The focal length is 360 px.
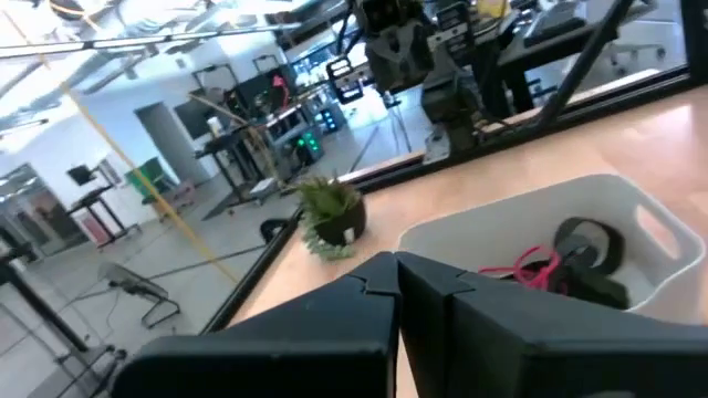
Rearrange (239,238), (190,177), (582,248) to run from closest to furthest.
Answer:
(582,248) → (239,238) → (190,177)

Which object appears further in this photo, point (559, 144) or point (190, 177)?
point (190, 177)

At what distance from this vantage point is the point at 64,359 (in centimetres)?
258.6

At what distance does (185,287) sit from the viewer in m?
3.132

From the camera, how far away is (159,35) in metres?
4.526

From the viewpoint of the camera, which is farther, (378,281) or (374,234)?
(374,234)

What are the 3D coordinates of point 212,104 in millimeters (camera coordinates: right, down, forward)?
(-1663, -1139, 4127)

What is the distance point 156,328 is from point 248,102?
2869 millimetres

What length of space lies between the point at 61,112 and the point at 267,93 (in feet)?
8.593

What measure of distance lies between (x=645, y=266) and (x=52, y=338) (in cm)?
339.1

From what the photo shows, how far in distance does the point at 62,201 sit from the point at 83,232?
1.496ft

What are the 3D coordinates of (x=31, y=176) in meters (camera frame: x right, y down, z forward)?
(-3.949, -0.324, 4.307)

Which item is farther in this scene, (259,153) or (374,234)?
(259,153)

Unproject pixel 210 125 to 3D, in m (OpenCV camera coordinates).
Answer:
(-1.693, -0.899, 4.141)

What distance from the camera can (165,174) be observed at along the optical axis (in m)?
5.088

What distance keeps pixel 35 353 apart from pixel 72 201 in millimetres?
2704

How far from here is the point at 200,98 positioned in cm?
417.2

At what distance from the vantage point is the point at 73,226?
454.4cm

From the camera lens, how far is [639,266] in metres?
0.286

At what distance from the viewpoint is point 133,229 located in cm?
509.5

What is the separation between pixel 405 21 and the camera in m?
0.423

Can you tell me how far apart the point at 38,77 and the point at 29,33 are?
0.620m

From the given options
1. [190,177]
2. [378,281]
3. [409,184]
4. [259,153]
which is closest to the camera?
[378,281]
